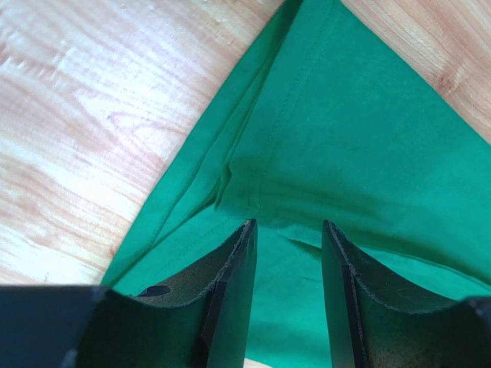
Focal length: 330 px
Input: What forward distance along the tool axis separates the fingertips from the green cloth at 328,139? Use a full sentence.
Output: Along where the gripper points, the separation between its tips and the green cloth at 328,139 is 69 mm.
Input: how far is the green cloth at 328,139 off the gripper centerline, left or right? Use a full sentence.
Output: The sideways correction needed to align the end effector with the green cloth at 328,139 is 23 mm to the right.
